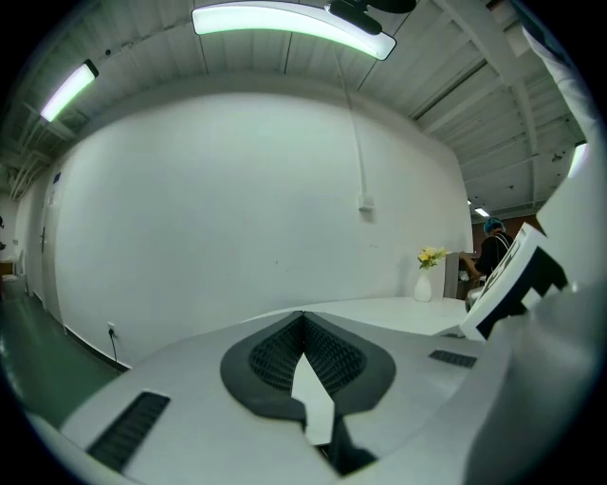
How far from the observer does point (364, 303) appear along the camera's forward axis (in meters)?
0.71

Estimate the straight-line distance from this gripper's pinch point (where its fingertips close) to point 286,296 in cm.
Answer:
65.8

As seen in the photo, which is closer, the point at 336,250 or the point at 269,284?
the point at 269,284

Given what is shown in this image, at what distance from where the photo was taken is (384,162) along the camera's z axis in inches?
36.31

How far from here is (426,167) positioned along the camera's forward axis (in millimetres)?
1046

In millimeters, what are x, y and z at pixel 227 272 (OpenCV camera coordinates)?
(-383, 154, 672)

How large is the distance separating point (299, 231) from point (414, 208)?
95.6 cm

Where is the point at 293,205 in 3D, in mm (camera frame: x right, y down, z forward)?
(-48, -203, 762)

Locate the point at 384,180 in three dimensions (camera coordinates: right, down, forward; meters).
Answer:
(0.594, -0.449, 0.904)

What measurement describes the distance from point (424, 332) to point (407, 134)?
5.534 ft

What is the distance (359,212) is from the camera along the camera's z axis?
33.06 inches

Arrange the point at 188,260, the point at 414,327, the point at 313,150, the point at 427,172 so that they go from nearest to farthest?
the point at 414,327 < the point at 188,260 < the point at 313,150 < the point at 427,172

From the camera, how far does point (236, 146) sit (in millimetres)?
717

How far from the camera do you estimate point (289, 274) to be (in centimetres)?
73.2

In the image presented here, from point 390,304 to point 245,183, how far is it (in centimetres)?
103.1

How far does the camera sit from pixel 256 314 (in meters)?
0.68

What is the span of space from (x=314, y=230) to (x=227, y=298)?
1.928 feet

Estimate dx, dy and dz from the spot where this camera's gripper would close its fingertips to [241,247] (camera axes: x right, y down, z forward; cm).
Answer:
(-31.8, -2.6, 58.5)

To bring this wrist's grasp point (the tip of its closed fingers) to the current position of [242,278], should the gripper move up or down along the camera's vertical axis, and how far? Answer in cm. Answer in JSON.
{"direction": "down", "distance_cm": 12.9}

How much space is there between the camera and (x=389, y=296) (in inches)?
33.28

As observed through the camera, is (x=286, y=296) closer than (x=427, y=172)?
Yes

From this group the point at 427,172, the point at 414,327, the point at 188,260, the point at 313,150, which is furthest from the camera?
the point at 427,172

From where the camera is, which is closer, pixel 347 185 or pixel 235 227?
pixel 235 227

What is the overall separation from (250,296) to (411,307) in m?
0.83

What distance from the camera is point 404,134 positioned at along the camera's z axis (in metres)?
1.03

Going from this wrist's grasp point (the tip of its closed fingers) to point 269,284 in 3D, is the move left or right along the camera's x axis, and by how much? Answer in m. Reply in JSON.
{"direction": "left", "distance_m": 0.175}

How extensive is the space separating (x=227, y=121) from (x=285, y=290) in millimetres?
1125
